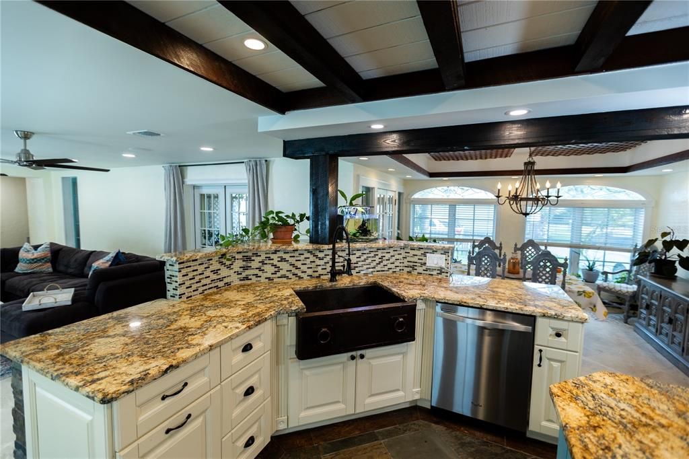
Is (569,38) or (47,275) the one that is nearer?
(569,38)

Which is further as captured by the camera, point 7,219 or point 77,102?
point 7,219

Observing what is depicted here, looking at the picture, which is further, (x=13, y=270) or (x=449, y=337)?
(x=13, y=270)

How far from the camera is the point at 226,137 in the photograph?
305 cm

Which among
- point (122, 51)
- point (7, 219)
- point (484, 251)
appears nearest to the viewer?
point (122, 51)

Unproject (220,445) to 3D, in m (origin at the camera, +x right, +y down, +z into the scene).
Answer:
(-0.58, 1.02, 1.42)

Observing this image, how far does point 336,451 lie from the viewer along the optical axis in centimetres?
185

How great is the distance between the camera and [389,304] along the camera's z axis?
200 centimetres

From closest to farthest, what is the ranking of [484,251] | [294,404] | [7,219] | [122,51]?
[122,51] → [294,404] → [484,251] → [7,219]

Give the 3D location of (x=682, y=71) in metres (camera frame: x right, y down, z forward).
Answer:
(1.57, -0.73, 1.40)

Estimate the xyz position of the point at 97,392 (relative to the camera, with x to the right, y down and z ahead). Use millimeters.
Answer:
(-779, 512, 949)

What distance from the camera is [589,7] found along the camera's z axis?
3.74 ft

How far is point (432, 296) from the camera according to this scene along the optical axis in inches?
82.4

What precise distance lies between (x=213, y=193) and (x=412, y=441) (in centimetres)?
472

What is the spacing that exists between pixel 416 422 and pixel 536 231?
5.02m

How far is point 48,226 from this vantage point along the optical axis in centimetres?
625

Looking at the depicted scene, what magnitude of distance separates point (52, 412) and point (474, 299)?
2.17 meters

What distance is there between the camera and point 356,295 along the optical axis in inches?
95.5

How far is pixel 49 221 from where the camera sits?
6273mm

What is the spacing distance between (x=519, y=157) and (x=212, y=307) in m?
5.39

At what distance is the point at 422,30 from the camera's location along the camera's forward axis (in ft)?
4.29

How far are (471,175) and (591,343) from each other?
324cm

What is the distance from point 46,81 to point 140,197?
4.48 metres
